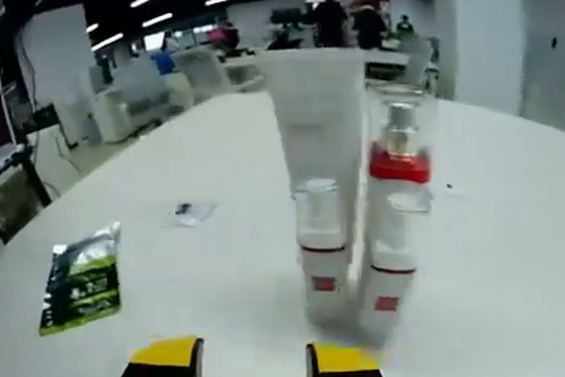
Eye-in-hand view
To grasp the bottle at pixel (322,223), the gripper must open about 3.0 cm.
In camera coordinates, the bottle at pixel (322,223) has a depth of 15.3 cm.
